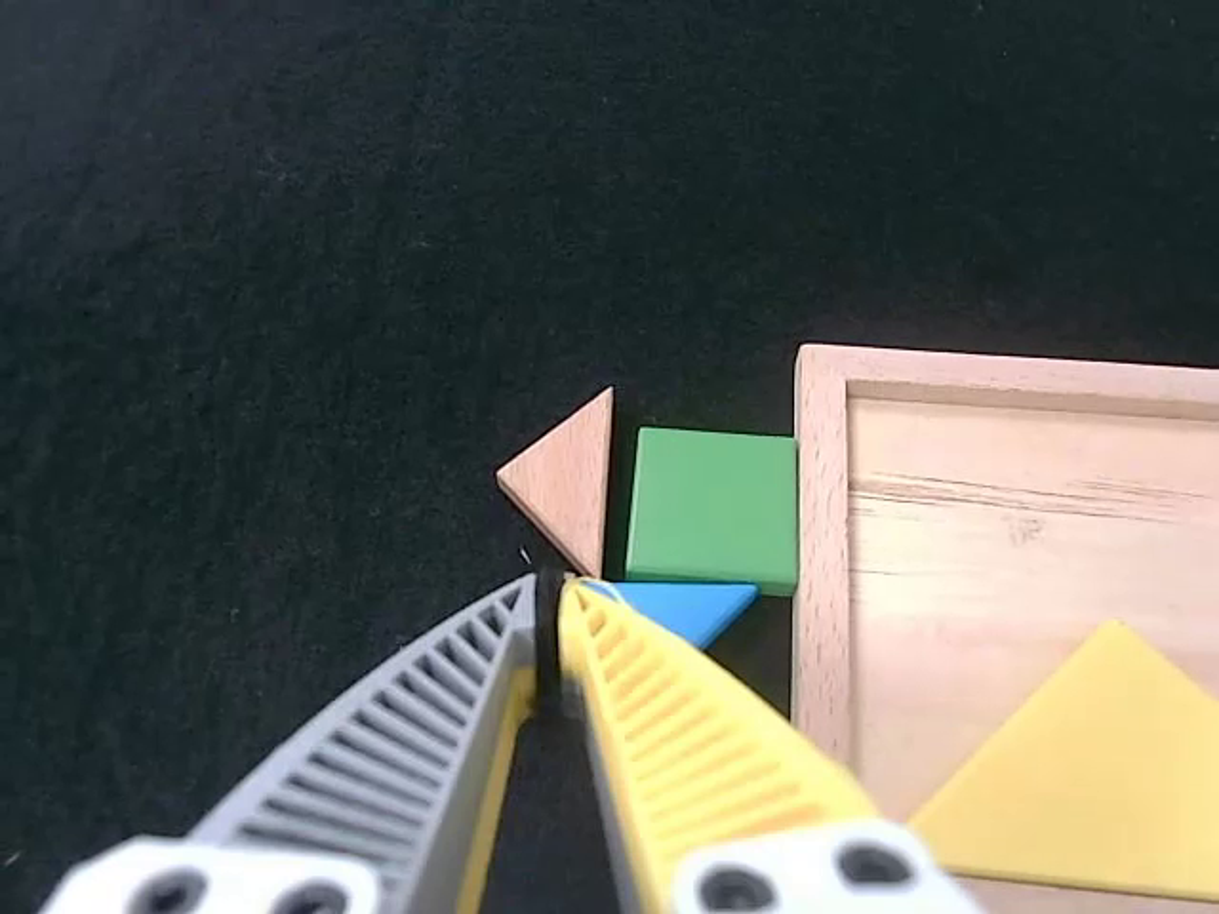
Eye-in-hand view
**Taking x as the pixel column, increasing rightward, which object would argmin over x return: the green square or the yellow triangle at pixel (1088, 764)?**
the green square

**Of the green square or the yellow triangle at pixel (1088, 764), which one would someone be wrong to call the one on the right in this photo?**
the green square

